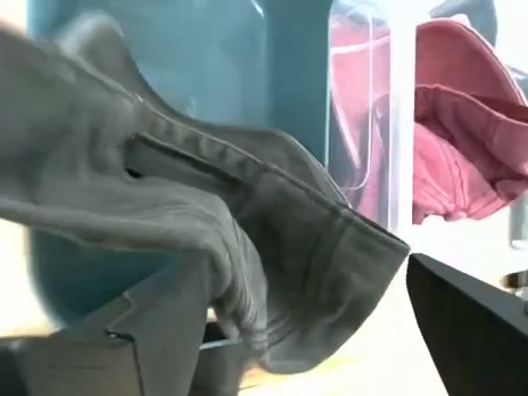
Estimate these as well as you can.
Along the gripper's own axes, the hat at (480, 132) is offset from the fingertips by 15 cm right, 1 cm up and 21 cm forward.
